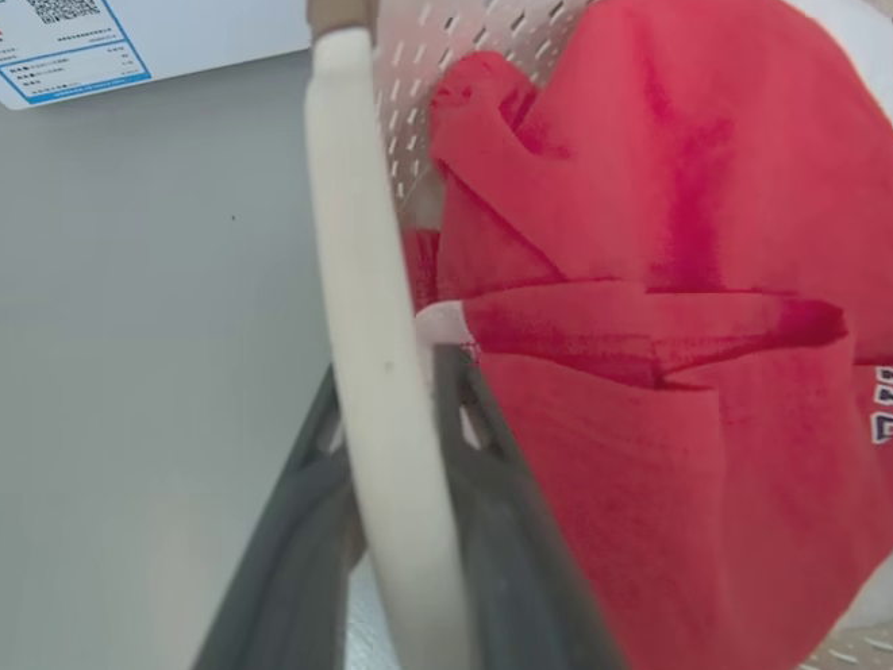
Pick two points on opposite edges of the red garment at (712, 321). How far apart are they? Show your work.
Actual size ≈ 16.5 cm
Edges: (570, 42), (852, 597)
Size in pixels = √((852 - 570)² + (597 - 42)²) = 623 px
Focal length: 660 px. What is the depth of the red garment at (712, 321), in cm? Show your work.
Distance = focal length · actual size / size in pixels = 660 · 16.5 / 623 = 17.5 cm
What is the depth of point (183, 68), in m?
0.350
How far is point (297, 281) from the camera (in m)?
0.360
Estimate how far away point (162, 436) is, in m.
0.339
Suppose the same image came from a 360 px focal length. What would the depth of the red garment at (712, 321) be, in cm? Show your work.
Distance = focal length · actual size / size in pixels = 360 · 16.5 / 623 = 9.5 cm
